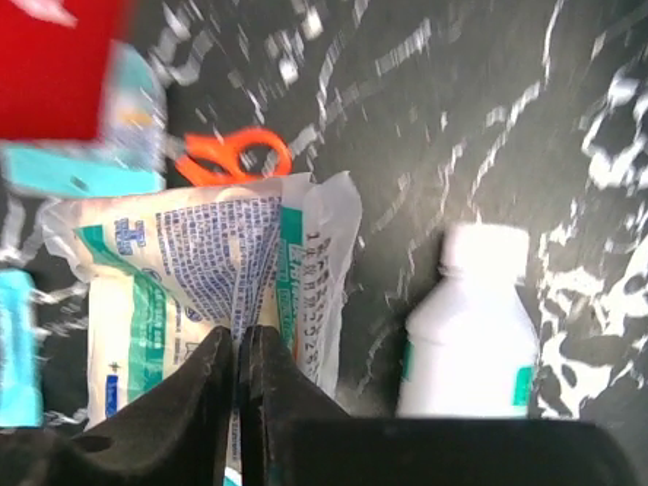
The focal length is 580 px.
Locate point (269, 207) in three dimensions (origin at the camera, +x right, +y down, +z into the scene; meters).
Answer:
(-0.014, -0.009, 0.144)

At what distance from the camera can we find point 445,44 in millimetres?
243

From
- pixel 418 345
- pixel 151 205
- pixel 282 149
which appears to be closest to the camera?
pixel 151 205

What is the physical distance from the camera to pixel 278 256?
0.477 feet

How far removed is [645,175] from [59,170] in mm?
240

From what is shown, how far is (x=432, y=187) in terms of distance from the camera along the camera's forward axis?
24.1 cm

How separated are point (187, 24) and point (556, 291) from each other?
19.4 centimetres

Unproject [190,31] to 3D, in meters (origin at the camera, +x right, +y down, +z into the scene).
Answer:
(-0.060, -0.095, 0.257)

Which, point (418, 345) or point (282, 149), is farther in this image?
point (282, 149)

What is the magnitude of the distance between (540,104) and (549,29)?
2.9 cm

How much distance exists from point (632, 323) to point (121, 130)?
0.727ft

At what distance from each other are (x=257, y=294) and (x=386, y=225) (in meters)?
0.111

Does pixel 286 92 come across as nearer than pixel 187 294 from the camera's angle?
No

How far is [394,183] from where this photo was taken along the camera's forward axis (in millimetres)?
243

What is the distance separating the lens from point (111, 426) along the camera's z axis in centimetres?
7.8

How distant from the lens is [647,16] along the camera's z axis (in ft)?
0.766

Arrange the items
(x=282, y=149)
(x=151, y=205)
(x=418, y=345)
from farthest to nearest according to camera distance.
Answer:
1. (x=282, y=149)
2. (x=418, y=345)
3. (x=151, y=205)

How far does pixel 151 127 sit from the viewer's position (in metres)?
0.246

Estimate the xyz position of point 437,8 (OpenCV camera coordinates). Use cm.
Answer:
(4.6, -9.6, 24.3)

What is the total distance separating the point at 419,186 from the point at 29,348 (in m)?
0.194

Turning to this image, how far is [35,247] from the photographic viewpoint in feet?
0.864

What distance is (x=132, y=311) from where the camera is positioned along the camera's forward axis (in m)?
0.146

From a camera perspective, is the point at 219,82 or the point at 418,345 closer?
the point at 418,345
